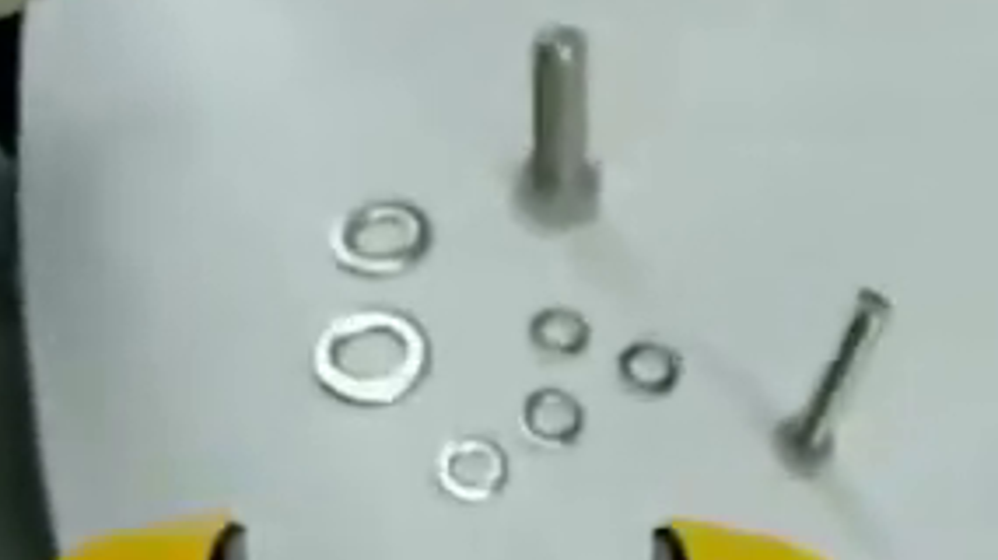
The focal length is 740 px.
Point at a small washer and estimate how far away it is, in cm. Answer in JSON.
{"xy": [379, 243], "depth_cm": 26.1}
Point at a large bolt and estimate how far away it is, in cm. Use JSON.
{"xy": [558, 190], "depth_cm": 25.6}
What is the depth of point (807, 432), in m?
0.171
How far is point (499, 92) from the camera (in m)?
0.330
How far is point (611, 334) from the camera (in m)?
0.217
